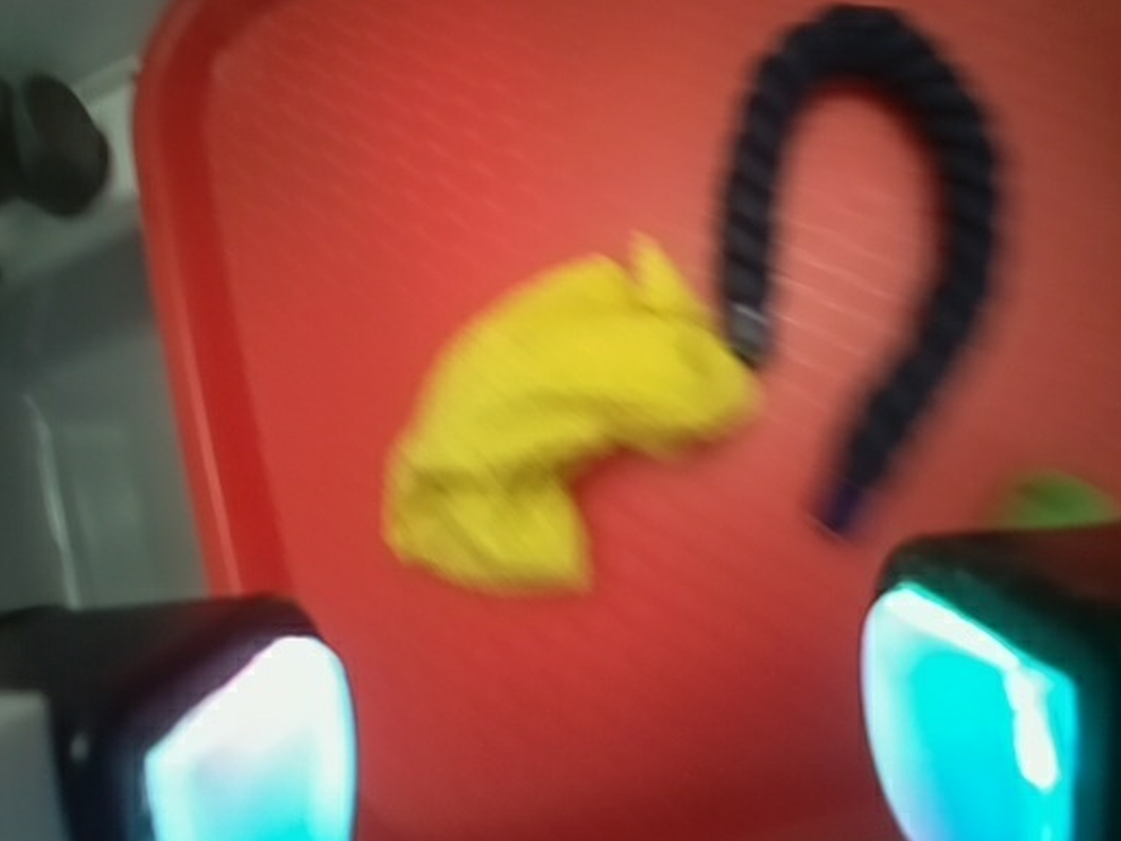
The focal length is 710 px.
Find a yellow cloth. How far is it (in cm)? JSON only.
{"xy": [600, 359], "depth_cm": 18.7}
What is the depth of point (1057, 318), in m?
0.188
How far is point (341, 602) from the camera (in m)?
0.213
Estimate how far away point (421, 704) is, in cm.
20.6
